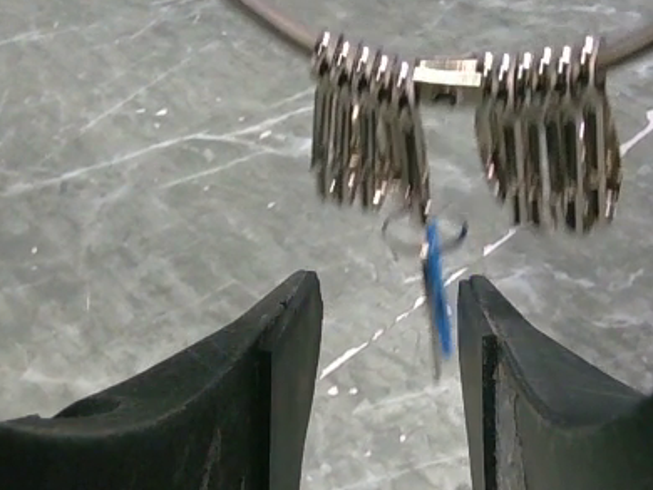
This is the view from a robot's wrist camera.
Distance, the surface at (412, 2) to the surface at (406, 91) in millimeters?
289
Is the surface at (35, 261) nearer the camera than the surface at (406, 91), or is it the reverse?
surface at (406, 91)
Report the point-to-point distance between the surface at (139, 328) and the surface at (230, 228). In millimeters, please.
63
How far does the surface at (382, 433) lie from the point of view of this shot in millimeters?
270
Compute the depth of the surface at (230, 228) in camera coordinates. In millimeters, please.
339
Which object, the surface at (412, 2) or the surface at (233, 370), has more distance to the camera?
surface at (412, 2)
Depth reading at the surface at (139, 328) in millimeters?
317
